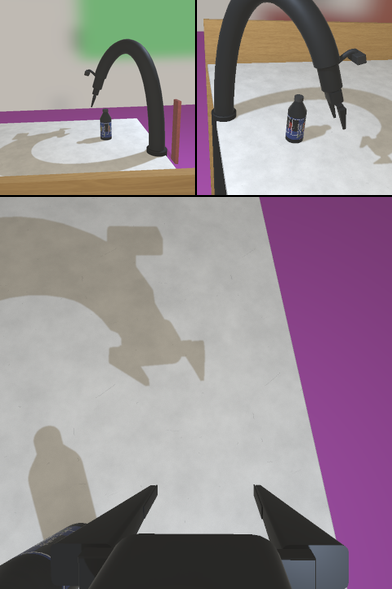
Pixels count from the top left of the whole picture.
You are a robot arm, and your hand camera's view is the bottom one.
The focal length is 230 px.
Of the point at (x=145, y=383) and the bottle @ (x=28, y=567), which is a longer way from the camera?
The farther one is the point at (x=145, y=383).
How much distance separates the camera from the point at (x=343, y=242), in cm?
I'd say 172.7 cm.
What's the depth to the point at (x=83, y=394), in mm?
Roughly 340 mm from the viewpoint.
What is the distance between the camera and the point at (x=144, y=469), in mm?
Estimated at 314 mm.
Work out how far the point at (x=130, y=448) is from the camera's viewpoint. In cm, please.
It's about 32.1 cm away.
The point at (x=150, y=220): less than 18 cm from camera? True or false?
false
